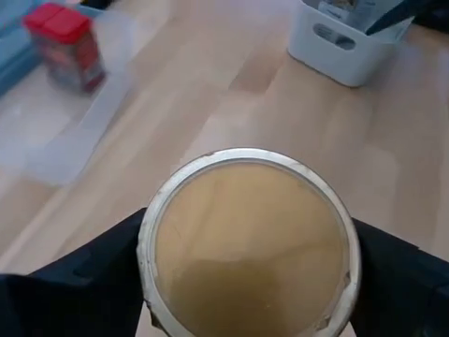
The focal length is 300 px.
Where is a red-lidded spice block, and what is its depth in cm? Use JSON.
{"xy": [60, 27], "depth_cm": 31.7}
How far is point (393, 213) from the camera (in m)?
0.330
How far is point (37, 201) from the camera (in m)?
0.309
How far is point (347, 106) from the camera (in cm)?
40.7
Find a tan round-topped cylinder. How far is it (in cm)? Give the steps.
Position in the image: (249, 253)
Endpoints: (139, 242), (356, 242)
Size in pixels = 356 − 139 = 217 px
Actual size ≈ 5.9 cm
Distance = focal length × actual size ÷ size in pixels = 300 × 5.9 ÷ 217 = 8.2 cm
